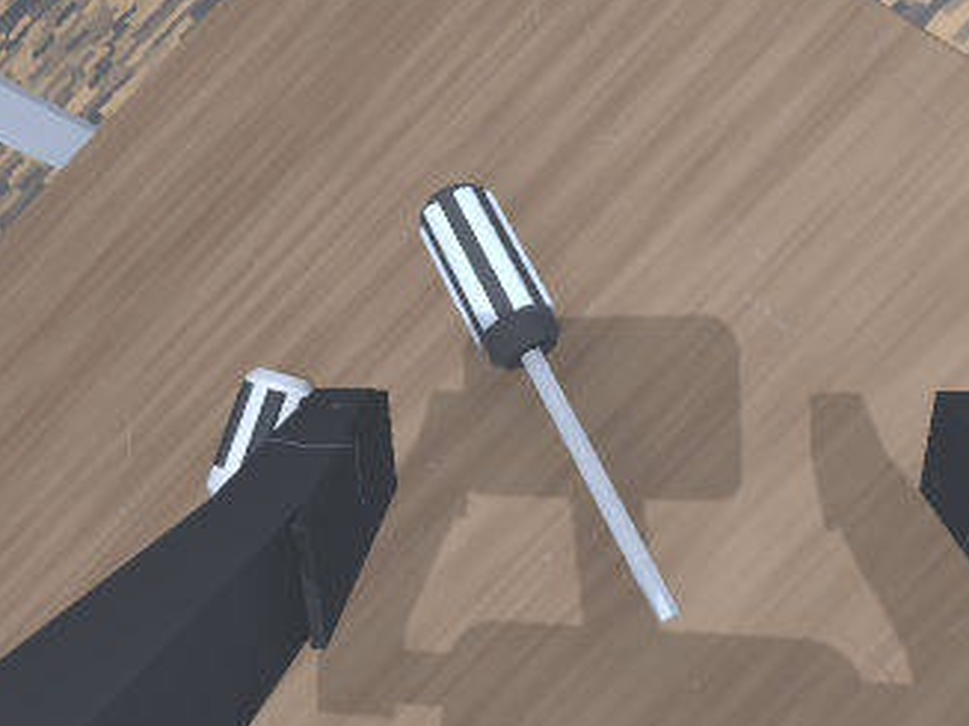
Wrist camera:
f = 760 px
- the screwdriver at (523, 339) offset from gripper (L/R): 0.030 m left
- Aim at point (182, 493) image vertical direction: down
- side offset from the fingertips to point (182, 493): 0.147 m left
- the screwdriver at (523, 339) forward distance from tips along the tool axis: 0.090 m
